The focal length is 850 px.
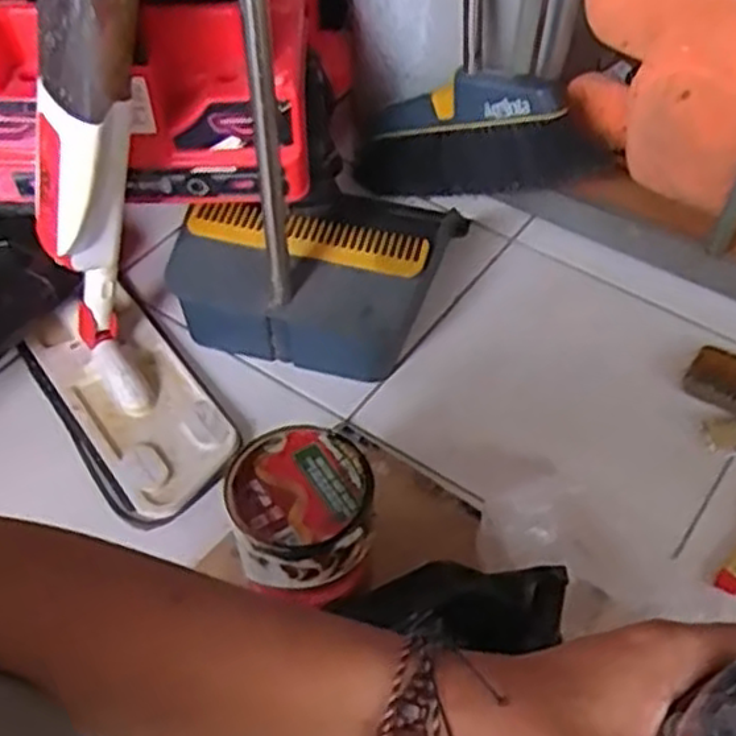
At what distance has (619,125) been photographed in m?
0.898

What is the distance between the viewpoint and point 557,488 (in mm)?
677

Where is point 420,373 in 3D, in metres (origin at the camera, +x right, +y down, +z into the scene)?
(0.049, 0.007, 0.809)

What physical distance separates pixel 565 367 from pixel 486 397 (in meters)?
0.083

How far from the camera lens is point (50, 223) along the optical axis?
2.267 feet

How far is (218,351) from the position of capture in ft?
2.685

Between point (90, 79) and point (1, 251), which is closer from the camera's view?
point (90, 79)

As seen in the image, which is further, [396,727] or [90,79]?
[90,79]

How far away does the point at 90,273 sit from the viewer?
0.732 metres

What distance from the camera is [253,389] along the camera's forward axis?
2.644 ft

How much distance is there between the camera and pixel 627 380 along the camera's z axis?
78.9cm

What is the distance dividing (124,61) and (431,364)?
0.366 metres

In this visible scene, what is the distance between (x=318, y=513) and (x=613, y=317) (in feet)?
1.363

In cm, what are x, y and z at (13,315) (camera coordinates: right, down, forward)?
(-31.9, -4.5, 77.8)

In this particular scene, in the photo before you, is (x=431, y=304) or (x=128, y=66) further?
(x=431, y=304)

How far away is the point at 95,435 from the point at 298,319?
0.203 metres

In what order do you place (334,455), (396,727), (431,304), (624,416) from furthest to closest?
(431,304) → (624,416) → (334,455) → (396,727)

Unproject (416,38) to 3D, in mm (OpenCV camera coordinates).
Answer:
(50, -337, 913)

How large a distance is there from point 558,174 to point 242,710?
72.4 cm

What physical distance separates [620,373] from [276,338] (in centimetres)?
32.1

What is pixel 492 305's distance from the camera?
0.858 metres

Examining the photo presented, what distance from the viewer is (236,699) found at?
276mm

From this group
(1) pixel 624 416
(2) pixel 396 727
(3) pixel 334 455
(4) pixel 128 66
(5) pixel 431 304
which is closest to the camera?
(2) pixel 396 727
